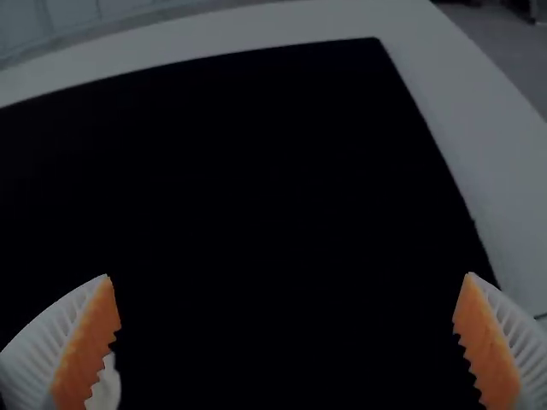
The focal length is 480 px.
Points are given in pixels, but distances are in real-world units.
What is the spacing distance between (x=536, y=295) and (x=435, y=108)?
29.7 centimetres

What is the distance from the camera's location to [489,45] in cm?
228.2

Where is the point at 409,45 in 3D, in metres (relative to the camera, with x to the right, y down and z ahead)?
(0.213, -0.276, 0.705)

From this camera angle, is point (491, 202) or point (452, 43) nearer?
point (491, 202)

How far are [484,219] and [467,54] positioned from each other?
0.38 m

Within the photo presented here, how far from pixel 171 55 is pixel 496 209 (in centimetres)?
59.0

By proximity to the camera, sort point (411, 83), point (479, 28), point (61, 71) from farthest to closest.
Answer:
1. point (479, 28)
2. point (61, 71)
3. point (411, 83)

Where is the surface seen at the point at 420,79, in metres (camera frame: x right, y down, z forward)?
(0.200, -0.190, 0.619)

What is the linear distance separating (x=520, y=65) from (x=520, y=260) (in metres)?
2.21

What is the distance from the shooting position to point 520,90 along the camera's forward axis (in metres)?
1.94

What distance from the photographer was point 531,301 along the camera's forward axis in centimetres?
35.0

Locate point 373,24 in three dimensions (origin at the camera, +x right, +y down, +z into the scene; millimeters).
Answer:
(170, -343, 778)

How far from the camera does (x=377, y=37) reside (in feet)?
2.42

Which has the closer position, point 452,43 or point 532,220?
point 532,220

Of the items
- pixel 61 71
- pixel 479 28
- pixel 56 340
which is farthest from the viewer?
pixel 479 28

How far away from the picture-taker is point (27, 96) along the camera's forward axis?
0.75 meters

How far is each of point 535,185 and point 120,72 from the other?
0.67 meters

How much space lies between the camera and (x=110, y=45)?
2.809 feet

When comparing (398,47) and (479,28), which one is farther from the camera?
(479,28)

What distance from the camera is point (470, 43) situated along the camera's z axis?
0.70m

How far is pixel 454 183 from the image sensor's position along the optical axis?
1.439 feet

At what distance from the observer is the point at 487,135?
51.7 centimetres

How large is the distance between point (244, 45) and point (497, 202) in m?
0.50
